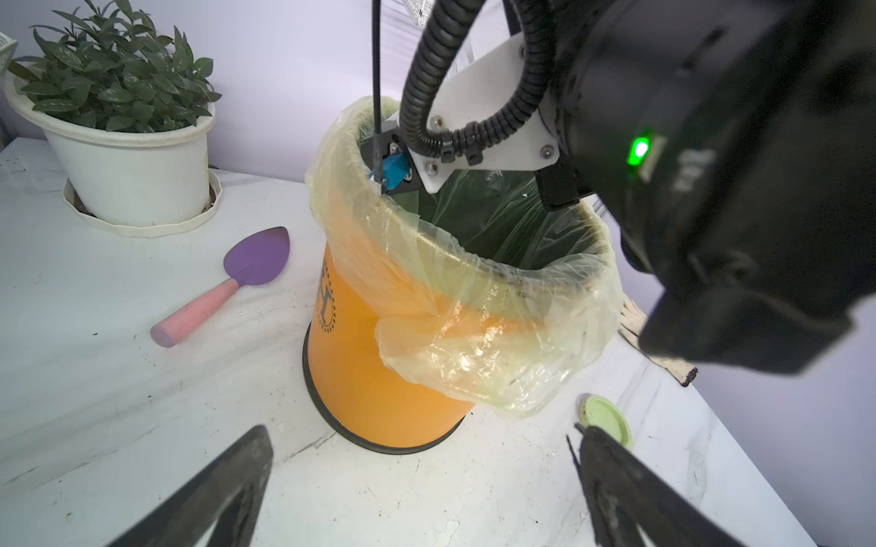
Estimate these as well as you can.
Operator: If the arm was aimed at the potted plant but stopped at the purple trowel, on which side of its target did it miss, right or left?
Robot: right
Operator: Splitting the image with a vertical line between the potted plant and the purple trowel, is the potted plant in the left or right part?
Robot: left
